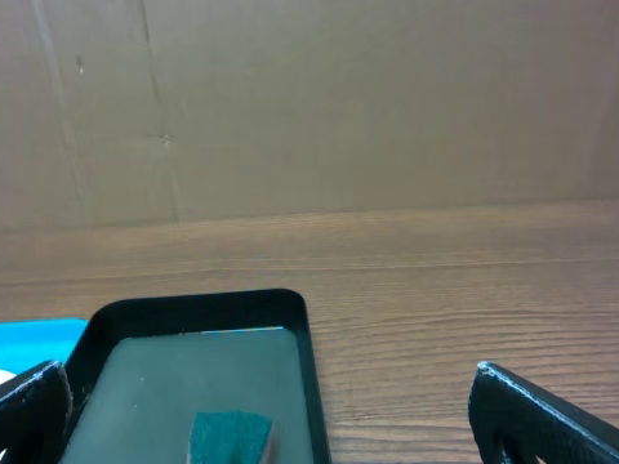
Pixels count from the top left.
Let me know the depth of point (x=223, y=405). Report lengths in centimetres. 31.2 cm
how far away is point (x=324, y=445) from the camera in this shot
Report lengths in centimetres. 25.2 cm
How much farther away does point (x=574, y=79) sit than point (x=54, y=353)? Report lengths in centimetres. 21.9 cm
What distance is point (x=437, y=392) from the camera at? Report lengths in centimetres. 32.5 cm
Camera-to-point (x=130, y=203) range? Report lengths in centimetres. 61.1 cm
